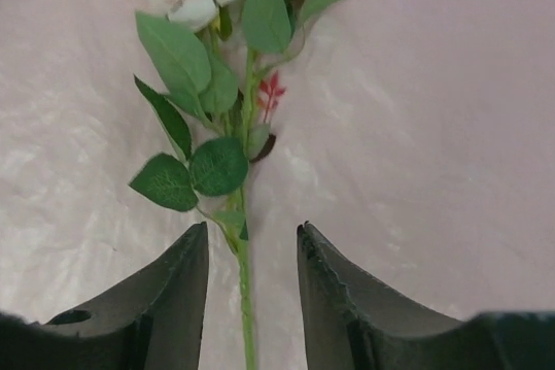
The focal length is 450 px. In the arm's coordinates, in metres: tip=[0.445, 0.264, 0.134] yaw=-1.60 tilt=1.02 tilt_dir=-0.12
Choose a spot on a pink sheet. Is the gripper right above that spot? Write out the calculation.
Pink sheet: pixel (472, 159)
Going straight down, the gripper lands at: (226, 235)
Gap right in the picture ≈ 0.161 m
Gap up in the picture ≈ 0.051 m
Picture right, in the arm's axes = (cos(yaw), sin(yaw)) = (cos(-1.60), sin(-1.60)) = (-0.029, -1.000)
Picture up, in the arm's axes = (-sin(yaw), cos(yaw)) = (1.000, -0.029)
Move = gap right × picture right + gap up × picture up = 0.161 × (-0.029, -1.000) + 0.051 × (1.000, -0.029) = (0.046, -0.162) m
Target = tip + move = (0.445, 0.264) + (0.046, -0.162) = (0.491, 0.102) m
Length of the move = √(0.046² + (-0.162)²) = 0.168 m
Lined up (within 0.02 m)? 0.168 ≥ 0.02, so no
